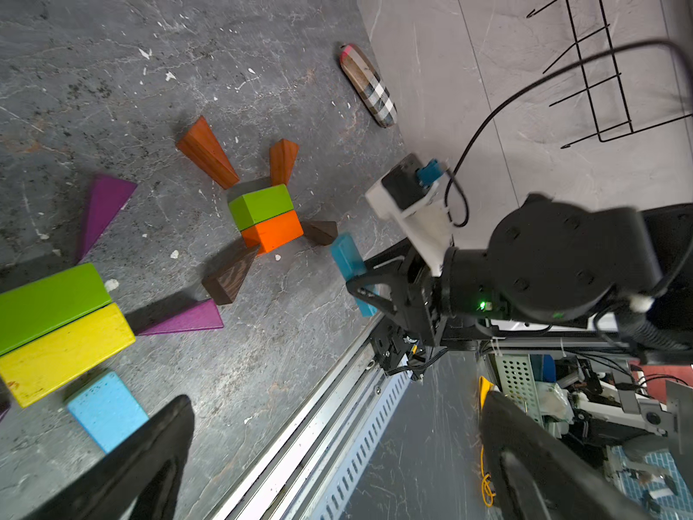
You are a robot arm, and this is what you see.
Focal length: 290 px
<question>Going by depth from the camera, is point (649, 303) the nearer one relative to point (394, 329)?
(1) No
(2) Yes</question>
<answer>(2) Yes</answer>
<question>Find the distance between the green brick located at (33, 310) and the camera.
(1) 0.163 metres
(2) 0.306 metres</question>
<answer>(1) 0.163 metres</answer>
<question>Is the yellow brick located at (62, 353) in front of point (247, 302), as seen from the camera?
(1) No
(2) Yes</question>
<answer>(2) Yes</answer>
